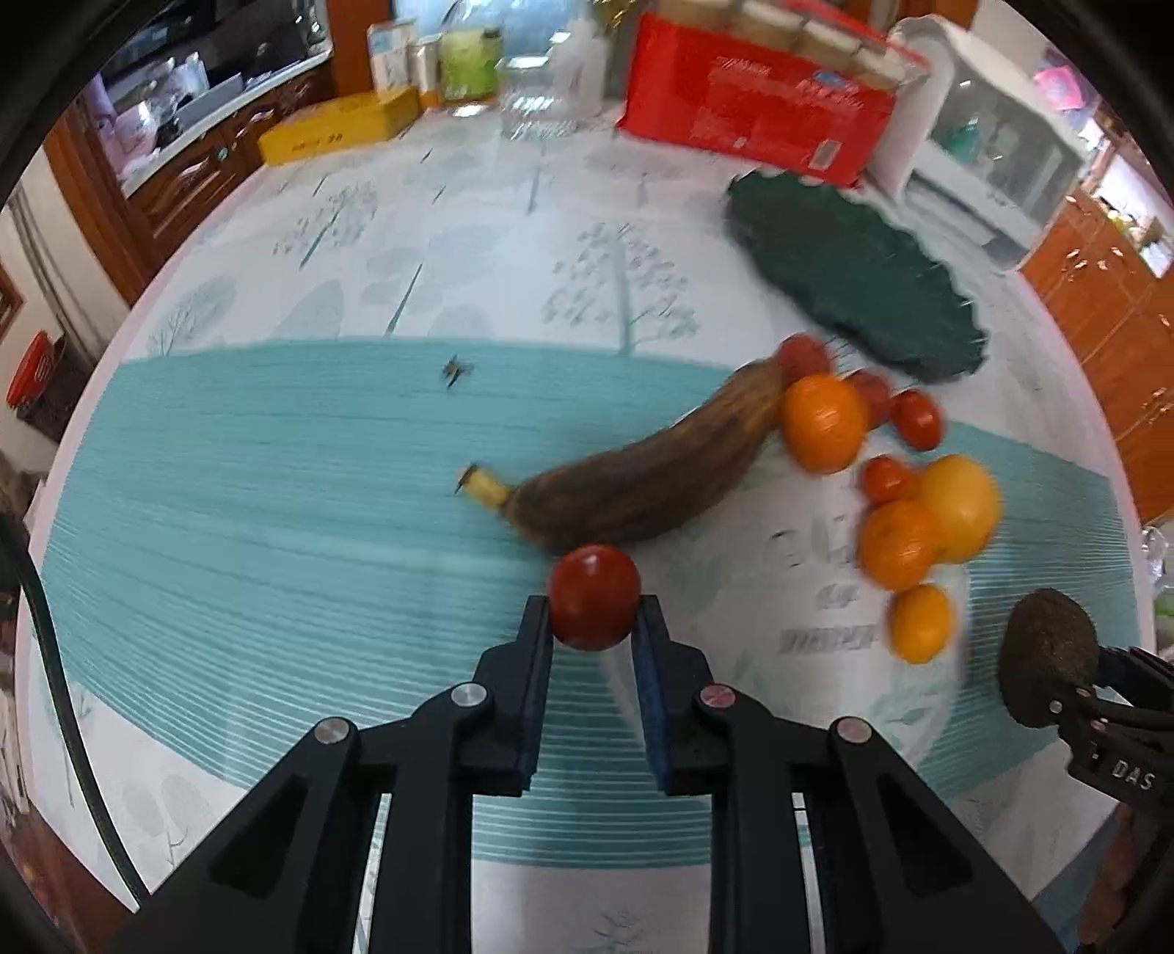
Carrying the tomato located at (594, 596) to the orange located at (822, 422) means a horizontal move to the right in the frame.
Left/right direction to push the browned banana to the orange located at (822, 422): right.
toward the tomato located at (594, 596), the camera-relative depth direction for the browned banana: closer
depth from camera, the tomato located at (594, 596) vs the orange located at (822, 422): closer
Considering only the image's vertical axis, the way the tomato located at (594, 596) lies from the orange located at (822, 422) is down.
